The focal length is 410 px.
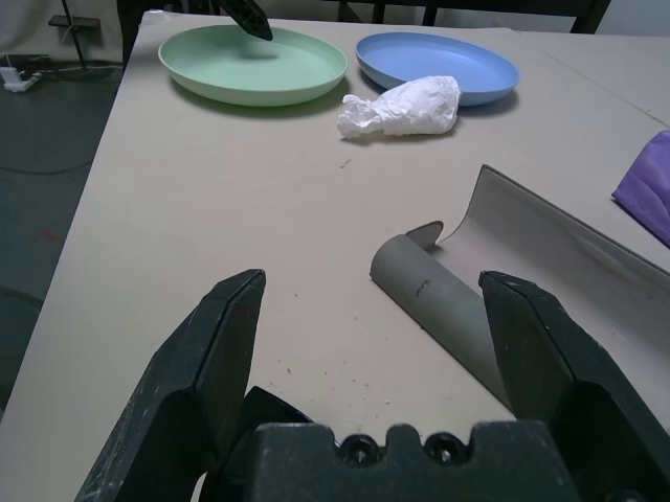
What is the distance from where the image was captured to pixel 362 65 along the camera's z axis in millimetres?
449

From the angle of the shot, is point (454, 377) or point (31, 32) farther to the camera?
point (31, 32)

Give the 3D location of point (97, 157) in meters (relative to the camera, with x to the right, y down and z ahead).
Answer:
(-0.166, -0.067, 0.295)

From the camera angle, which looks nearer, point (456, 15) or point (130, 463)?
point (130, 463)

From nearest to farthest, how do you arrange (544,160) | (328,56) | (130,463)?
1. (130,463)
2. (544,160)
3. (328,56)

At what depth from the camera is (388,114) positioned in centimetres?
35.1

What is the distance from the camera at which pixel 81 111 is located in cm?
188.7

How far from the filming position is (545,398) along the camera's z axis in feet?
0.28

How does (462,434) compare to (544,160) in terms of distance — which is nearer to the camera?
(462,434)

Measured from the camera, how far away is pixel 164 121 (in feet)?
1.12

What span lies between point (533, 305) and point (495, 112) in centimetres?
39.7

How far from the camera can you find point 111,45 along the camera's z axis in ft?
7.07

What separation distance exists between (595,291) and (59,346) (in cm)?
27.1

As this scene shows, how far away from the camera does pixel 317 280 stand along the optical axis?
23.1 centimetres

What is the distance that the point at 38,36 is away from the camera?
2.03m

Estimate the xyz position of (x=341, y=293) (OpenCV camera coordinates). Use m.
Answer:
(0.007, 0.024, 0.227)

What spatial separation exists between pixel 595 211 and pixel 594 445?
297 mm

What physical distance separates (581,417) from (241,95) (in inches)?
13.74

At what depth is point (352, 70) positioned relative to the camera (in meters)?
0.48

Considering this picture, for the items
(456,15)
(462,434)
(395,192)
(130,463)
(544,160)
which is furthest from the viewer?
(456,15)

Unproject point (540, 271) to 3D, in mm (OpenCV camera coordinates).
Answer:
(128, 13, 247)

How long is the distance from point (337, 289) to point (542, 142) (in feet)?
0.96

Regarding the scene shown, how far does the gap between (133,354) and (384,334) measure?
0.390 ft
